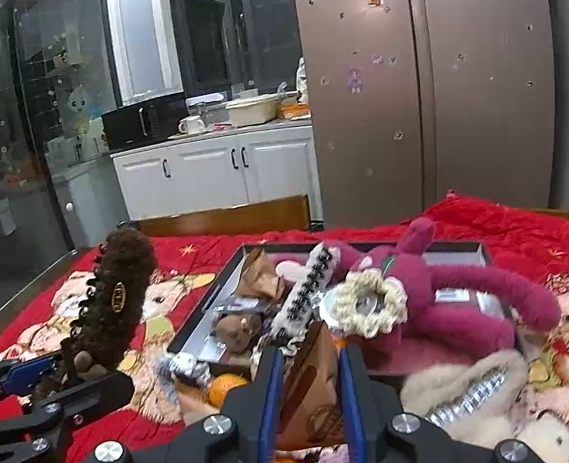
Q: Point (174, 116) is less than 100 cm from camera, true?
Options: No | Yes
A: No
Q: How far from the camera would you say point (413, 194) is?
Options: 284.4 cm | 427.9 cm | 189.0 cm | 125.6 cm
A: 125.6 cm
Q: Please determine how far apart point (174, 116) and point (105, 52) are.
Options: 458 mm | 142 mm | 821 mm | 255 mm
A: 821 mm
